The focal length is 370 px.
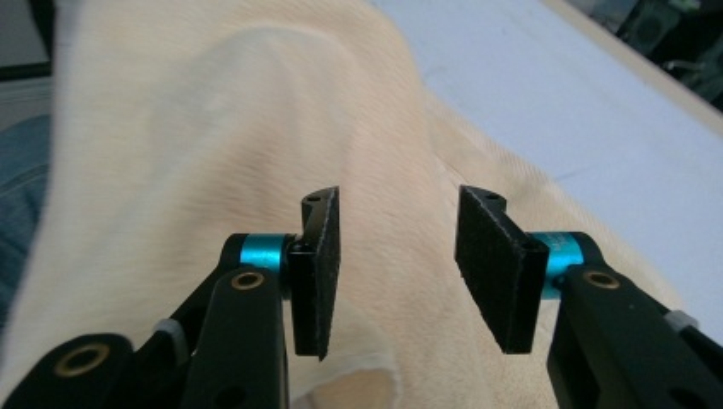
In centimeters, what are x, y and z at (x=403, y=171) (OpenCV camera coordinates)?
(2.8, -2.2, 24.5)

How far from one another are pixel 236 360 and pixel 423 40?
37.7 cm

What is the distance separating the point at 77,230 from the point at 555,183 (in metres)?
0.299

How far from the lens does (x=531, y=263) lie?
0.072 meters

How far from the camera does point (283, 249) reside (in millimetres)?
76

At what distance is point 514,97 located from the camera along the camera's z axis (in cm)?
32.8

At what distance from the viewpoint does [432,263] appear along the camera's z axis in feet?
0.708

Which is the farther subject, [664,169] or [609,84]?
[609,84]

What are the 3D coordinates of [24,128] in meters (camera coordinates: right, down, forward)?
(-0.306, -0.069, 0.336)

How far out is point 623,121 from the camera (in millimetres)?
325

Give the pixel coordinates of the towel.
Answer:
(212,154)

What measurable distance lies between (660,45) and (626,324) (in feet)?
6.309

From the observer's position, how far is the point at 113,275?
0.491 ft

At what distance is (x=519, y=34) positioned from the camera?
0.398 meters

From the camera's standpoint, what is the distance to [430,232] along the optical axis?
0.741 feet

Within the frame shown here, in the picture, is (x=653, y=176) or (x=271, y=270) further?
(x=653, y=176)

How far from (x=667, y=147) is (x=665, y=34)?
61.69 inches

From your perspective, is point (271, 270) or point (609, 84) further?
point (609, 84)
